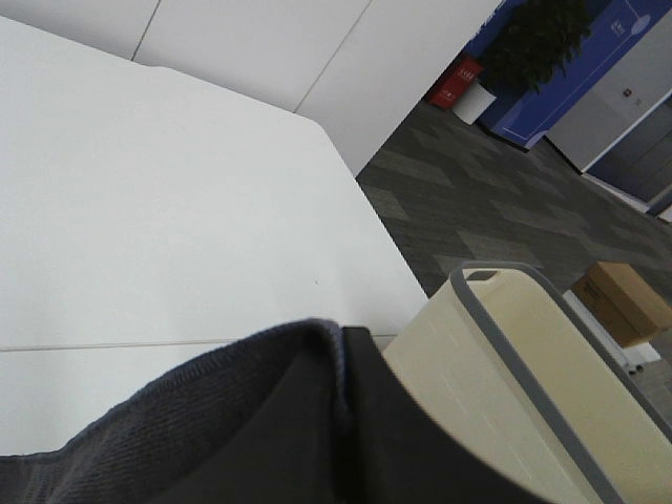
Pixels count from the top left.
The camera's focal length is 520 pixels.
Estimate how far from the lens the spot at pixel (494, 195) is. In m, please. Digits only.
4.092
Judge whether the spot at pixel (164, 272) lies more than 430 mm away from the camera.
Yes.
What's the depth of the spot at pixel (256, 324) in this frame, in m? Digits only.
0.649
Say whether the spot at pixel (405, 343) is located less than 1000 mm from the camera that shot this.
Yes.
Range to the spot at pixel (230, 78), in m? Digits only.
1.113
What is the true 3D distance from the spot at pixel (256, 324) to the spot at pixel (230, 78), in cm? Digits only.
65.3
